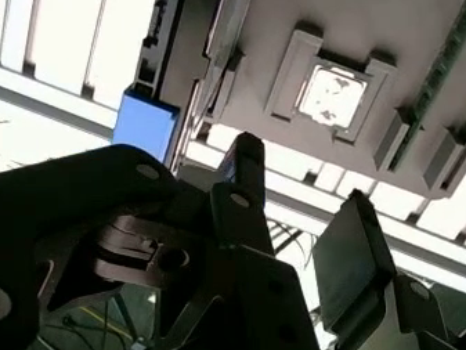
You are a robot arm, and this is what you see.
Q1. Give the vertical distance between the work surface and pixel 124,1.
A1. 0 millimetres

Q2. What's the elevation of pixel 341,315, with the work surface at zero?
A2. 246 millimetres

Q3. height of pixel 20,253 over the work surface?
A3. 283 millimetres

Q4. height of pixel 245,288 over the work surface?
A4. 276 millimetres

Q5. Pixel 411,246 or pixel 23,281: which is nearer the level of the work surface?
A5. pixel 411,246

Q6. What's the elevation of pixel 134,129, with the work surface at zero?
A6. 160 millimetres

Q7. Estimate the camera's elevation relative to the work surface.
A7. 345 millimetres

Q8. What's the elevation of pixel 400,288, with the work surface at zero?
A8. 249 millimetres

